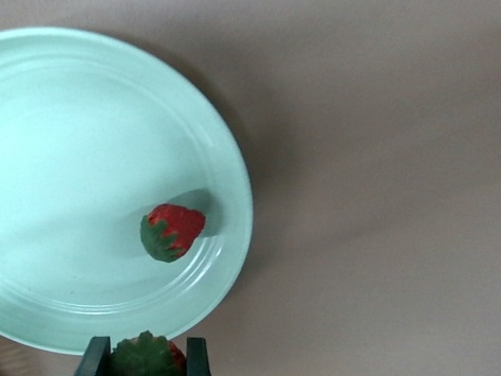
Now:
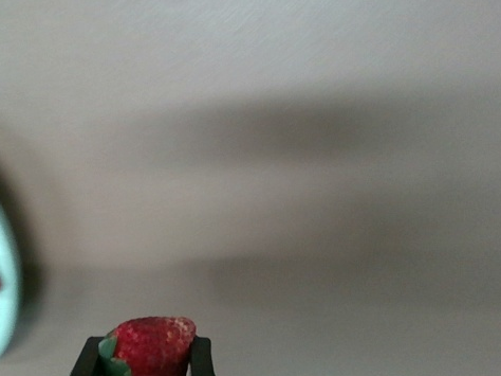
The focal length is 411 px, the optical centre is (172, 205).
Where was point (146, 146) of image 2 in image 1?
[376, 11]
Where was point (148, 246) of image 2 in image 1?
[374, 127]
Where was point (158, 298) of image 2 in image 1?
[382, 181]
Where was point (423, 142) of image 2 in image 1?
out of view
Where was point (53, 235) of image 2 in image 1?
[261, 147]
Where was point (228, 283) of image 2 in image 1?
[461, 142]
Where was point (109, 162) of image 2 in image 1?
[331, 41]
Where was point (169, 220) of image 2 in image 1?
[399, 91]
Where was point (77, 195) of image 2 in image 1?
[292, 91]
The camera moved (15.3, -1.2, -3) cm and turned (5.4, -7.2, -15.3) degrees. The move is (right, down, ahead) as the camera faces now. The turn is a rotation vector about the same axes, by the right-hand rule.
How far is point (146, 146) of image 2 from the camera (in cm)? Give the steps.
Same point in image 1: (376, 11)
Lens distortion: small
With the camera's turn undone = (376, 11) rotated by (-5.4, 7.2, 15.3) degrees = (478, 112)
Disparity in x = 478 - 146 = 332 px
Pixels from centre = 478 - 172 = 306 px
Depth = (focal length × move right - pixels from centre × move ahead) / disparity = (411 × 15.3 - 306 × (-3)) / 332 = (6288.3 - (-918)) / 332 = 7206.3 / 332 = 21.7 cm
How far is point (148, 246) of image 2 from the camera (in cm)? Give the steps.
Same point in image 1: (374, 127)
Lens distortion: small
With the camera's turn undone = (374, 127) rotated by (-5.4, 7.2, 15.3) degrees = (450, 228)
Disparity in x = 450 - 148 = 302 px
Pixels from centre = 450 - 172 = 278 px
Depth = (focal length × move right - pixels from centre × move ahead) / disparity = (411 × 15.3 - 278 × (-3)) / 302 = (6288.3 - (-834)) / 302 = 7122.3 / 302 = 23.6 cm
